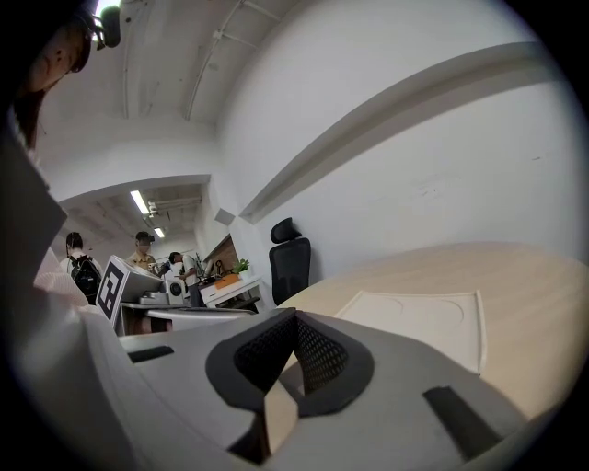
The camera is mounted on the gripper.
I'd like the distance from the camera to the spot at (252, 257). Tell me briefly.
The spot at (252, 257) appears at a camera distance of 156.7 centimeters.
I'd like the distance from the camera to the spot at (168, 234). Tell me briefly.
The spot at (168, 234) appears at a camera distance of 449.4 centimeters.
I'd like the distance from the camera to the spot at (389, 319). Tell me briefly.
The spot at (389, 319) appears at a camera distance of 19.4 centimeters.
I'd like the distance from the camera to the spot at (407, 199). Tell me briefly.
The spot at (407, 199) appears at a camera distance of 56.6 centimeters.
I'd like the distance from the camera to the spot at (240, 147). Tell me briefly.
The spot at (240, 147) appears at a camera distance of 120.9 centimeters.
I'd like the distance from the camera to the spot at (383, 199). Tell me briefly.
The spot at (383, 199) appears at a camera distance of 64.8 centimeters.
